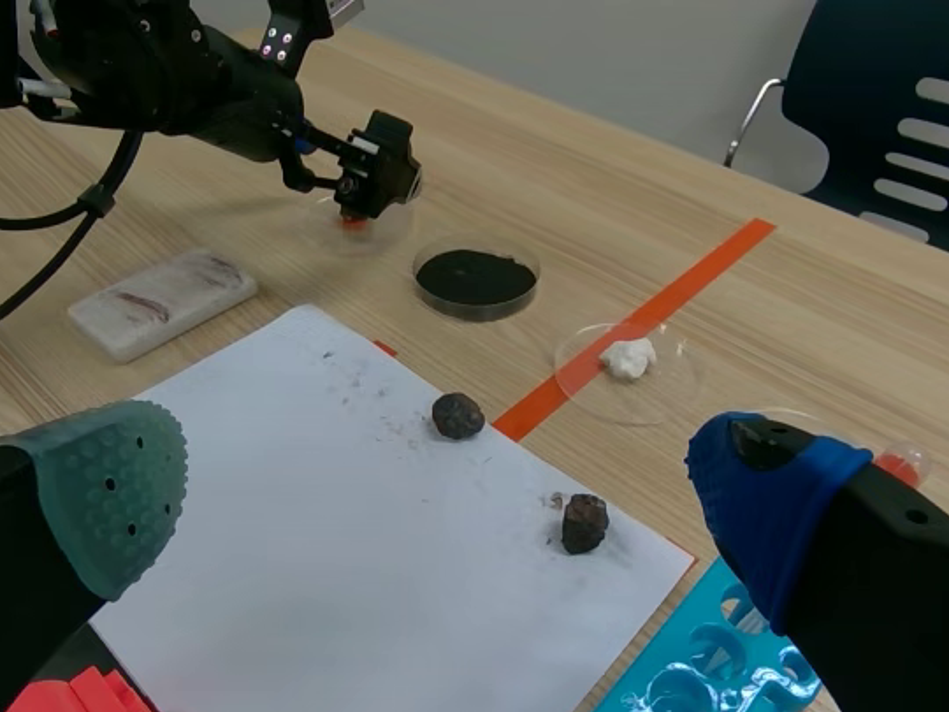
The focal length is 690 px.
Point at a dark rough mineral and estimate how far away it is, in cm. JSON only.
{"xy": [584, 517], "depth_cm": 33.4}
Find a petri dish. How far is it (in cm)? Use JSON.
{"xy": [651, 399], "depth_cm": 41.7}
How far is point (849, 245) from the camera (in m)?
0.55
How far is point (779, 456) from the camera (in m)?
0.10
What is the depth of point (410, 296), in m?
0.48
